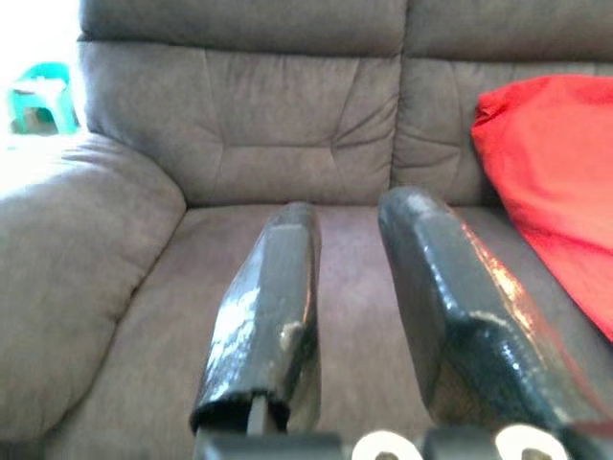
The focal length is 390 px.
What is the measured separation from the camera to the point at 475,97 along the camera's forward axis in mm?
800

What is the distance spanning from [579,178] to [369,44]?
1.528ft

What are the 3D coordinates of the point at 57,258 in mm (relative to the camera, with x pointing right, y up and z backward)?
(-281, -40, -434)

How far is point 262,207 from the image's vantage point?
774mm

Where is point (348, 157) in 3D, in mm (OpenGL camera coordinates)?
(90, 138, -805)

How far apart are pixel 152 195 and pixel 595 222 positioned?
2.334ft

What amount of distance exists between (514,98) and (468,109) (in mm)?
88

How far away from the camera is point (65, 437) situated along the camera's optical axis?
0.385 metres

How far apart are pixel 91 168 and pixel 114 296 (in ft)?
0.873

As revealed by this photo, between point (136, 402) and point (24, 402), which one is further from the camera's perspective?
point (136, 402)

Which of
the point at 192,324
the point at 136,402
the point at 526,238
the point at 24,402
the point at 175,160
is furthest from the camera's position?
the point at 175,160

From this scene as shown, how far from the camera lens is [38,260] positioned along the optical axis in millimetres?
417

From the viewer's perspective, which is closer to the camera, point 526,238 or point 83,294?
point 83,294

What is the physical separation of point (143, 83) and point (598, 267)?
0.813 metres

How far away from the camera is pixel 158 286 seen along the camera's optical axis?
0.536m

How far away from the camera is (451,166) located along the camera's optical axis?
0.823 meters

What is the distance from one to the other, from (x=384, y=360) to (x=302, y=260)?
42.1cm

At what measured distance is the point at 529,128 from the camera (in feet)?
2.383

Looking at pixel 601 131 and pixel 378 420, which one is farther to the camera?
pixel 601 131

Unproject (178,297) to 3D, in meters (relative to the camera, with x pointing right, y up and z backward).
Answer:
(-0.169, -0.100, -0.512)

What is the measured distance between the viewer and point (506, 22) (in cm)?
76.4

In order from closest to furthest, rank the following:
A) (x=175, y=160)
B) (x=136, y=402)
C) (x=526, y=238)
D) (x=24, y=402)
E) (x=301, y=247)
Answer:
(x=301, y=247) → (x=24, y=402) → (x=136, y=402) → (x=526, y=238) → (x=175, y=160)

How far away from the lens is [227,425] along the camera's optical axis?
64mm
